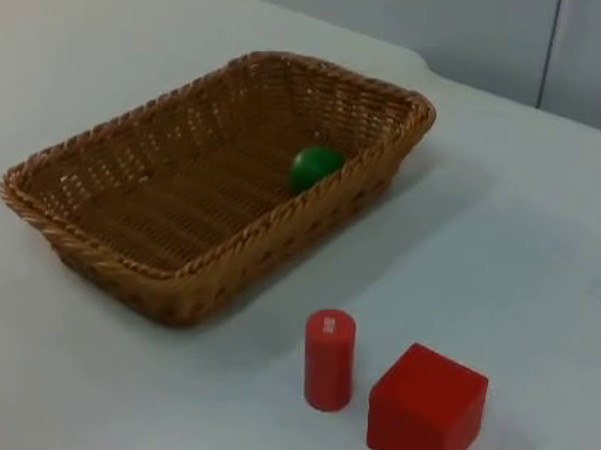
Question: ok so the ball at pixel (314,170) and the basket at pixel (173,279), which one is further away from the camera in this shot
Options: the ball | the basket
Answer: the ball

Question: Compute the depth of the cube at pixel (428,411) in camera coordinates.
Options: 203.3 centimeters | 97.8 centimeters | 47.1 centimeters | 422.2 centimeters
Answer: 47.1 centimeters

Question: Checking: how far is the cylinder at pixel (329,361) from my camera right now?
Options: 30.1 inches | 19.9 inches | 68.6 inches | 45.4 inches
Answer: 19.9 inches

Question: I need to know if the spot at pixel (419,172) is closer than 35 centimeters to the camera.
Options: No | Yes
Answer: No

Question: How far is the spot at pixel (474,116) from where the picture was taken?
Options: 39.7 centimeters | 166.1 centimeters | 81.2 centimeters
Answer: 81.2 centimeters

